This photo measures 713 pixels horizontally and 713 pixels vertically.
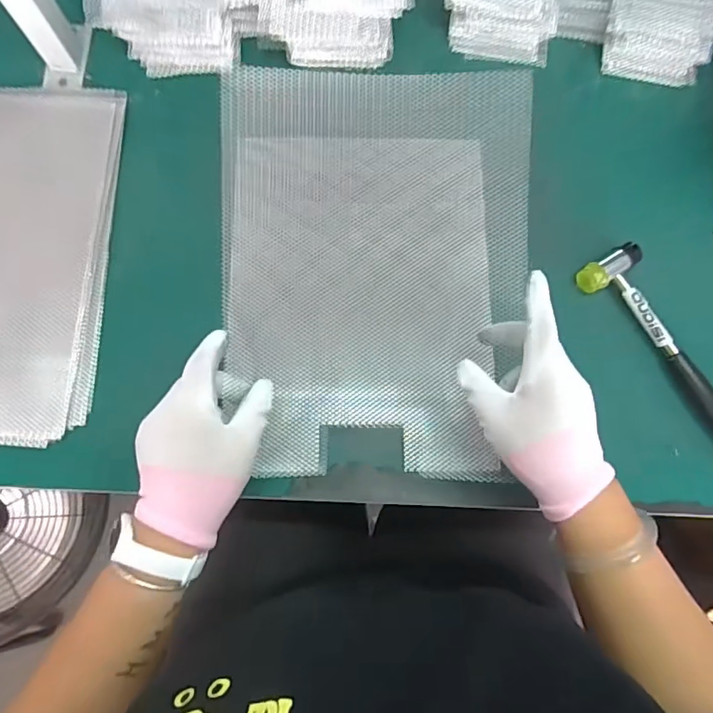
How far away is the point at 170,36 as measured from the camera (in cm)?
50.6

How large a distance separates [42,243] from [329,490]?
13.72 inches

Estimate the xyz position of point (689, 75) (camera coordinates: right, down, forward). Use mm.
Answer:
(347, -294, 533)

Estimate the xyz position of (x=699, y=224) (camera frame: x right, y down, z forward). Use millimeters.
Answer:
(346, -133, 515)

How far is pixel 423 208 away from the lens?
436mm

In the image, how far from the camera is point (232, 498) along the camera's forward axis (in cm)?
38.0

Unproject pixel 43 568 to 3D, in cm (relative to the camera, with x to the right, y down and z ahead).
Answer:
(-55.0, 37.2, 89.6)

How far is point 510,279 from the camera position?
42.4 cm

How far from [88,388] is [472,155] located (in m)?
0.394

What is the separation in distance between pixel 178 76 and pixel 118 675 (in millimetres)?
538

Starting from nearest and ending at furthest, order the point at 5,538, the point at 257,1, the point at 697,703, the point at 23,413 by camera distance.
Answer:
the point at 697,703 → the point at 23,413 → the point at 257,1 → the point at 5,538

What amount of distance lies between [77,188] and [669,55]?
0.601m

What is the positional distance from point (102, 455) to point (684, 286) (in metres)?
0.587

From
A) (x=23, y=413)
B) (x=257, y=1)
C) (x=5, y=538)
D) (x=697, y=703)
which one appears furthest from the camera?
(x=5, y=538)

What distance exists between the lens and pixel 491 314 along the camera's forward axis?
17.12 inches

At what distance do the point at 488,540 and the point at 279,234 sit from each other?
1.288 ft

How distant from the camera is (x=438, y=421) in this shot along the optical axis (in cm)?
44.9

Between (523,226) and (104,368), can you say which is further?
(104,368)

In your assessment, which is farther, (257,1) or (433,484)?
(257,1)

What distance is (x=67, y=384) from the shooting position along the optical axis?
459mm

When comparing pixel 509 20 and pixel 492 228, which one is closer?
pixel 492 228

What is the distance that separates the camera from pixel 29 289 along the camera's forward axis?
0.470 meters

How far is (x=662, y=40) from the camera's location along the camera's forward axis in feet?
1.668
